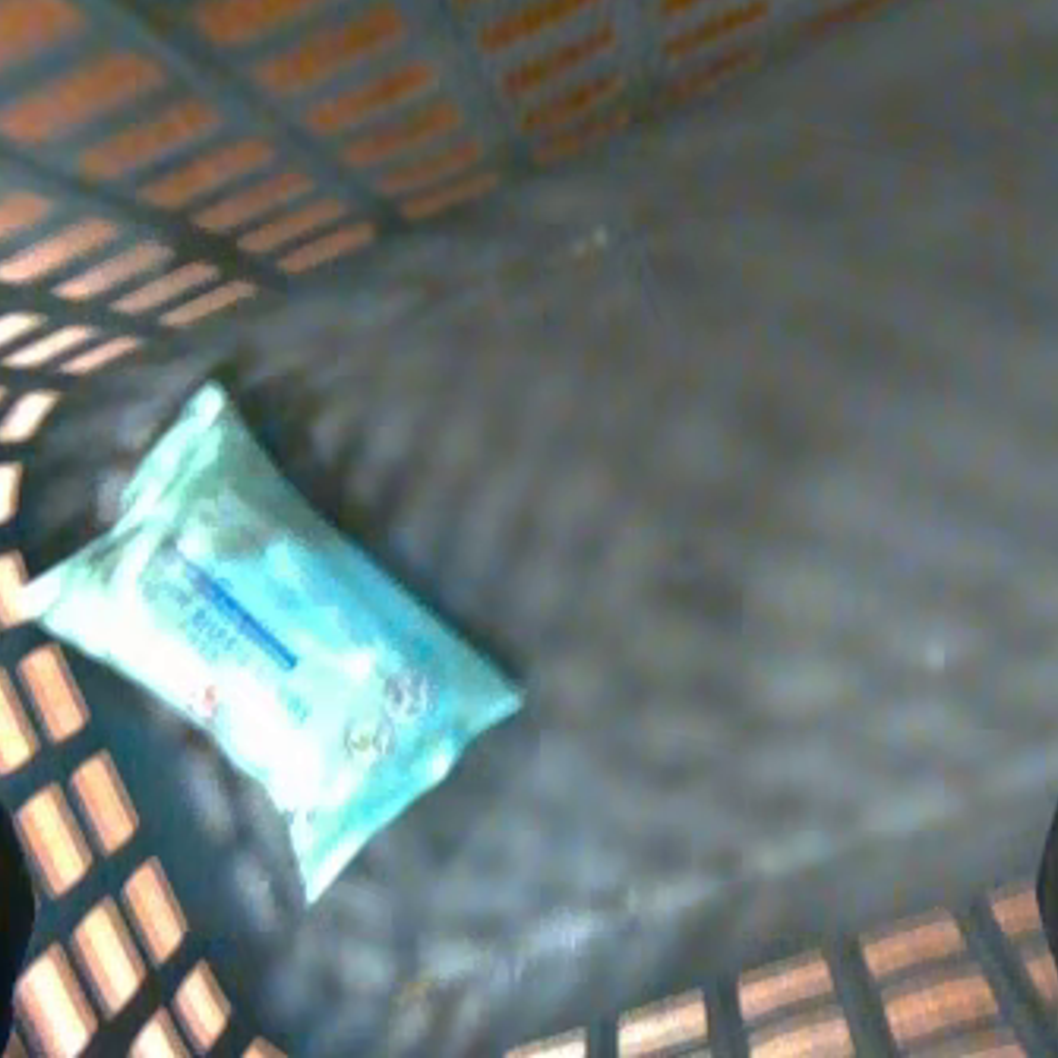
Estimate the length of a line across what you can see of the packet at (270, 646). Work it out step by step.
True size ≈ 12.2 cm
Edges: (123, 494), (417, 798)
Apparent size = √((417 - 123)² + (798 - 494)²) = 423 px
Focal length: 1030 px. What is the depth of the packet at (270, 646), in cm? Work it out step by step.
Depth = focal length · true size / apparent size = 1030 · 12.2 / 423 = 29.7 cm
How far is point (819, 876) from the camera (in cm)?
30.4
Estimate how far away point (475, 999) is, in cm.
31.9
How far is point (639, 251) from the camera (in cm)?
29.0
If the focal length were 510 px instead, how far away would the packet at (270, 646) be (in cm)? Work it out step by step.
Depth = focal length · true size / apparent size = 510 · 12.2 / 423 = 14.7 cm
